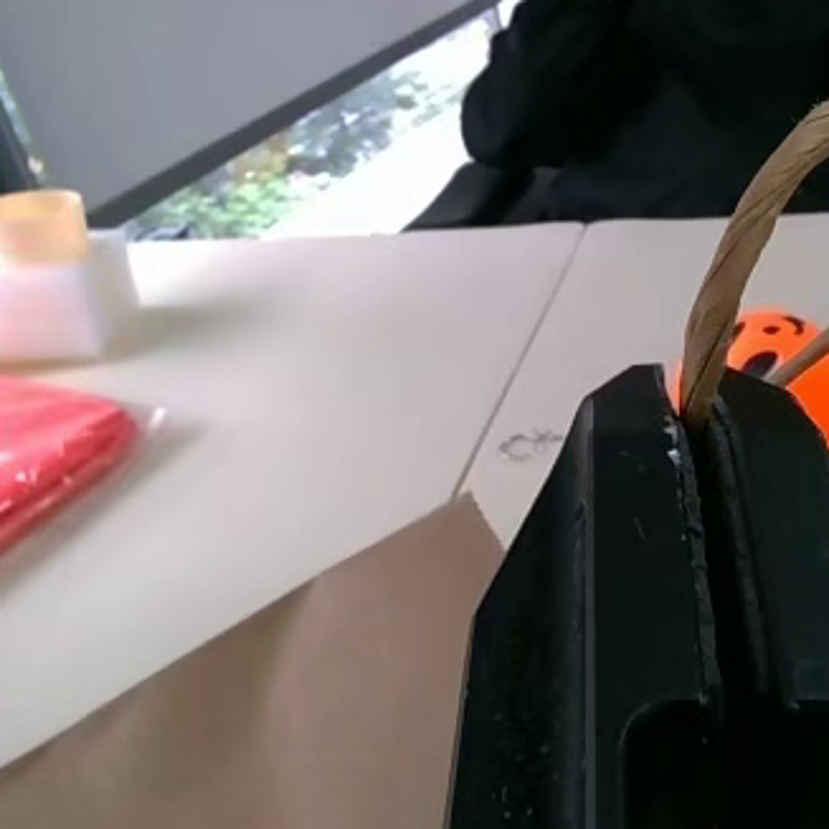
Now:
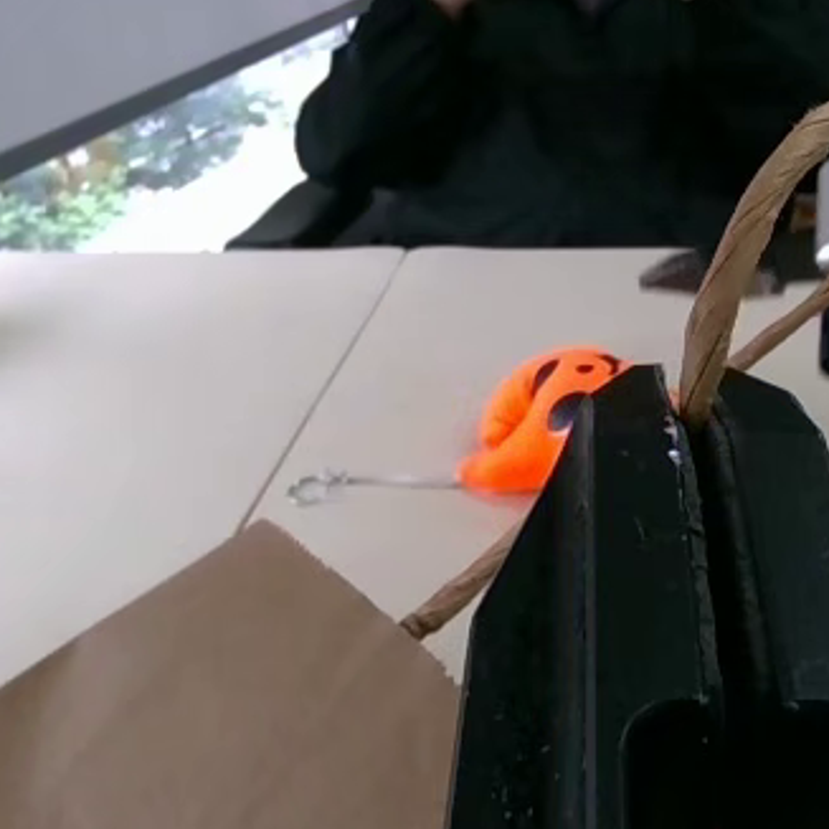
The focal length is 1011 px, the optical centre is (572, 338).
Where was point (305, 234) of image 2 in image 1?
[478, 213]
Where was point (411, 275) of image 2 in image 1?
[593, 247]
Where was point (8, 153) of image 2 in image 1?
[209, 150]
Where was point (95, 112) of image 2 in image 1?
[279, 108]
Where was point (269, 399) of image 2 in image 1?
[475, 366]
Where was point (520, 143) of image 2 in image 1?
[682, 115]
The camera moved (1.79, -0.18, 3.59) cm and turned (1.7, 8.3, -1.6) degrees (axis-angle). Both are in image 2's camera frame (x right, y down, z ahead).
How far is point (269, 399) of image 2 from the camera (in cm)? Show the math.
Match in image 1: (475, 366)
Lens distortion: small
With the camera's turn undone = (475, 366) rotated by (-1.7, -8.3, 1.6) degrees = (323, 392)
Disparity in x = 323 - 269 = 54 px
Pixels from centre = 323 - 572 = -249 px
Depth = (focal length * move right - pixels from centre * move ahead) / disparity = (1011 * 1.79 - (-249) * 3.59) / 54 = (1809.69 - (-893.91)) / 54 = 2703.6 / 54 = 50.1 cm
